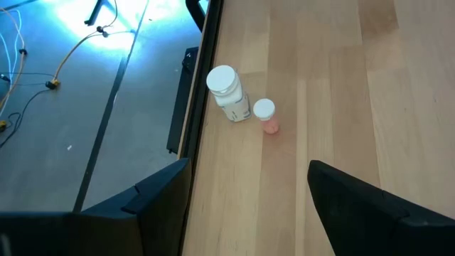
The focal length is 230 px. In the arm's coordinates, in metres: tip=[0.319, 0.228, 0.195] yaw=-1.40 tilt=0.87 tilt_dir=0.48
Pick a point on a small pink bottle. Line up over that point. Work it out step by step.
Small pink bottle: at (264, 106)
Going straight down, the gripper lands at: (295, 215)
Error right in the image ≈ -0.015 m
Error up in the image ≈ 0.120 m
Image right, in the arm's axes = (cos(yaw), sin(yaw)) = (cos(-1.40), sin(-1.40)) = (0.170, -0.985)
Image up, in the arm's axes = (-sin(yaw), cos(yaw)) = (0.985, 0.170)
Move = error right × image right + error up × image up = -0.015 × (0.170, -0.985) + 0.120 × (0.985, 0.170) = (0.116, 0.035) m
Target = tip + move = (0.319, 0.228) + (0.116, 0.035) = (0.435, 0.263) m
Distance to move = √(0.116² + 0.035²) = 0.121 m
Lined up to begin with (within 0.02 m)? 0.121 ≥ 0.02, so no
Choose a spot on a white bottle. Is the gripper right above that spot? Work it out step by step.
White bottle: at (223, 81)
Going straight down, the gripper lands at: (295, 215)
Error right in the image ≈ -0.059 m
Error up in the image ≈ 0.152 m
Image right, in the arm's axes = (cos(yaw), sin(yaw)) = (cos(-1.40), sin(-1.40)) = (0.170, -0.985)
Image up, in the arm's axes = (-sin(yaw), cos(yaw)) = (0.985, 0.170)
Move = error right × image right + error up × image up = -0.059 × (0.170, -0.985) + 0.152 × (0.985, 0.170) = (0.140, 0.084) m
Target = tip + move = (0.319, 0.228) + (0.140, 0.084) = (0.459, 0.312) m
Distance to move = √(0.140² + 0.084²) = 0.163 m
Lined up (within 0.02 m)? 0.163 ≥ 0.02, so no
